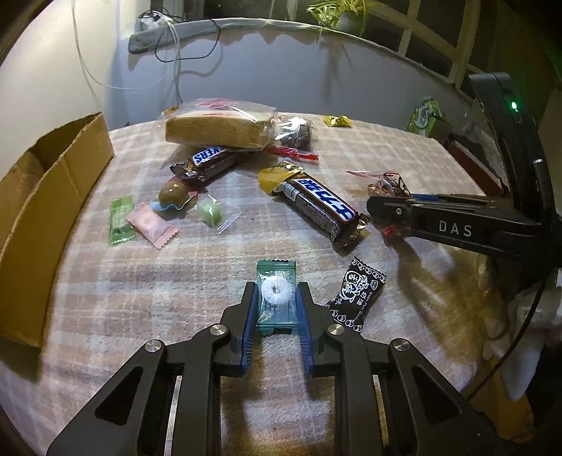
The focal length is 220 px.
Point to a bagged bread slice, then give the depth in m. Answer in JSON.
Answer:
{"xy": [218, 130], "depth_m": 0.178}

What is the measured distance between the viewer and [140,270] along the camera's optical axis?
0.123 m

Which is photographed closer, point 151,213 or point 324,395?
point 324,395

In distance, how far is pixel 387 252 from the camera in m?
0.156

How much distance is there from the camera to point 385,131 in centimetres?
32.7

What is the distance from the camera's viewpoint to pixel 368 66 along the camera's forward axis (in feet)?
1.784

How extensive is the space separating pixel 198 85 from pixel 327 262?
0.680 m

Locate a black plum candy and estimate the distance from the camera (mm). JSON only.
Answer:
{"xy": [355, 291], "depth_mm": 122}

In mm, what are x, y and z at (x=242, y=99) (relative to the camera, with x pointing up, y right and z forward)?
(437, -117, 599)

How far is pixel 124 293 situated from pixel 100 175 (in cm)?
16.7

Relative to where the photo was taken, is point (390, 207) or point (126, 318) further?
point (390, 207)

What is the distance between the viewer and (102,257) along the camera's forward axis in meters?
0.122

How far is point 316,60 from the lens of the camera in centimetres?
52.5

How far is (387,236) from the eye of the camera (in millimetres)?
167

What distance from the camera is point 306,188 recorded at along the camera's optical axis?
0.534ft

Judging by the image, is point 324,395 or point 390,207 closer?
point 324,395

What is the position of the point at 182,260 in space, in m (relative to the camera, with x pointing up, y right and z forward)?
(-0.018, -0.064, 0.133)

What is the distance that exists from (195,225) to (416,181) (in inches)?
10.28

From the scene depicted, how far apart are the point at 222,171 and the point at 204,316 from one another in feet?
0.452

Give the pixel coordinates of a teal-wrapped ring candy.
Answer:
(275,293)

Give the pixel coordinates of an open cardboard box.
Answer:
[46,196]
